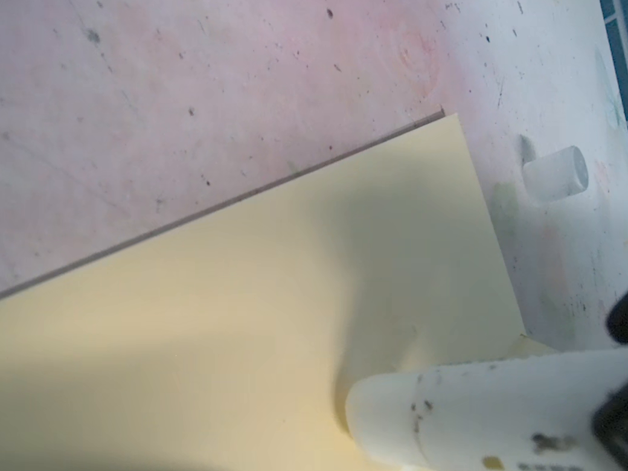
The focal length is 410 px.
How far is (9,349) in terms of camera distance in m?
0.067

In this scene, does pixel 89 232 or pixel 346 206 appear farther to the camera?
pixel 346 206

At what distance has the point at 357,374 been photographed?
0.127 metres

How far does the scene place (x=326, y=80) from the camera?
155 mm

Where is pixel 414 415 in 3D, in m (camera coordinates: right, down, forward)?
(0.024, 0.042, 0.098)

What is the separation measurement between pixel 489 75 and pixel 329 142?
0.533 feet

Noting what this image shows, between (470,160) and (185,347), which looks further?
(470,160)

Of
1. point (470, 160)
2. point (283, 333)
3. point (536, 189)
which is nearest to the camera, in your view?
point (283, 333)

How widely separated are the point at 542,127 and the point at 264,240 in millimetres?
271

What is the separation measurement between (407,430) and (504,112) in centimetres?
22.3

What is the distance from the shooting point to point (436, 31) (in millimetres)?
231

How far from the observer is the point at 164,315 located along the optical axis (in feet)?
0.291

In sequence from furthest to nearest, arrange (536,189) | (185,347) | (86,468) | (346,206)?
(536,189)
(346,206)
(185,347)
(86,468)

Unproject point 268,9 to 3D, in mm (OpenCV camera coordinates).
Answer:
(-16, -67, 143)

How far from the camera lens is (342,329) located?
0.418 feet

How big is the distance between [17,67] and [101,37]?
2.2 centimetres

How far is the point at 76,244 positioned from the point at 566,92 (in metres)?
0.402

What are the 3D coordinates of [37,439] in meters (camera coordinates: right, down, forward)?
(-0.052, 0.035, 0.065)

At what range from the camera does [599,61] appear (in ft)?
1.625

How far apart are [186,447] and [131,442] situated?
0.013 meters

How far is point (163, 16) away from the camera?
113 millimetres

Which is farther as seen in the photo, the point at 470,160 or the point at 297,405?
the point at 470,160

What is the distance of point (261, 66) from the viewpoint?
0.134m
